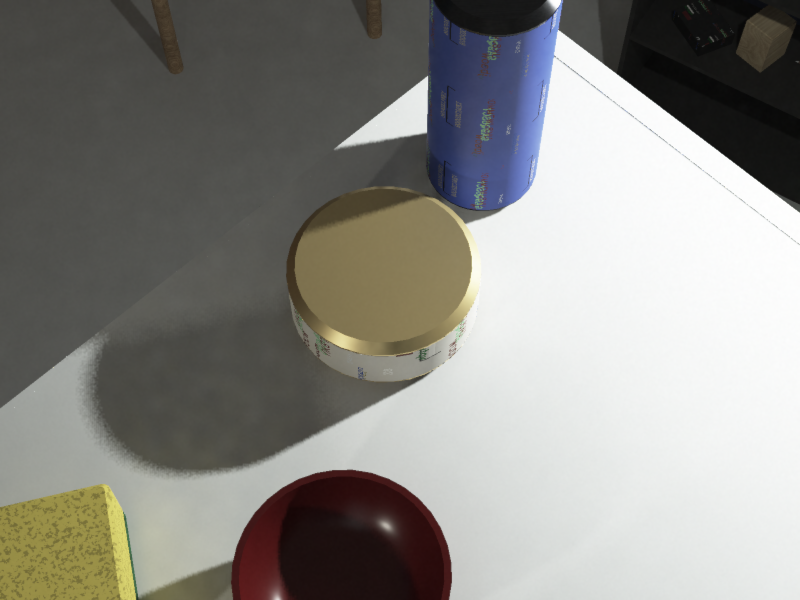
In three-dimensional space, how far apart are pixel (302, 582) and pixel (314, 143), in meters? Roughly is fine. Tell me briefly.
Around 1.88 metres, point to point.
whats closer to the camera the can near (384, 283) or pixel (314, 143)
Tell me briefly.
the can near (384, 283)
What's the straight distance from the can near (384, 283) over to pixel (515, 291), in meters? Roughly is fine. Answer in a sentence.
It's about 0.07 metres.
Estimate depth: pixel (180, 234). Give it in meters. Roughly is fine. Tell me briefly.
About 2.27 metres.
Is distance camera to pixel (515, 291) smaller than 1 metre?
Yes.
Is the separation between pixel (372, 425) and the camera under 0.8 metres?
Yes.
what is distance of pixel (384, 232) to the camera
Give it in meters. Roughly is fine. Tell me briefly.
Looks like 0.57 metres.
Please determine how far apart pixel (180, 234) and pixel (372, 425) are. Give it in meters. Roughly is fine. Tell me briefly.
About 1.75 metres.
